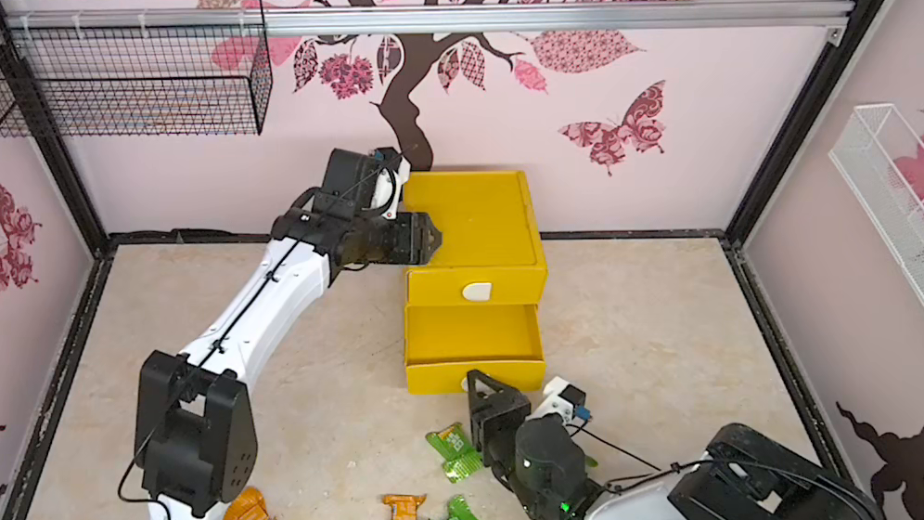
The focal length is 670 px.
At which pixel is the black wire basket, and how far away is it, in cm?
(21, 82), 99.7 cm
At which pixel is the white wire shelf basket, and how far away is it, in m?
(917, 229), 0.858 m
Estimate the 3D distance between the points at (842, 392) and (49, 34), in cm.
124.1
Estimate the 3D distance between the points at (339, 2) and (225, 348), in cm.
60.1
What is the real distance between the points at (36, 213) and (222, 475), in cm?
71.4
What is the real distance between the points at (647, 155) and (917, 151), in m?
0.380
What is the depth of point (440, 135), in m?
1.137
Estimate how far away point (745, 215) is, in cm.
121.7
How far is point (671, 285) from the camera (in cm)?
117.4
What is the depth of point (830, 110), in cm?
102.9
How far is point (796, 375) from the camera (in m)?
1.100
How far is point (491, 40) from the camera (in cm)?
100.9
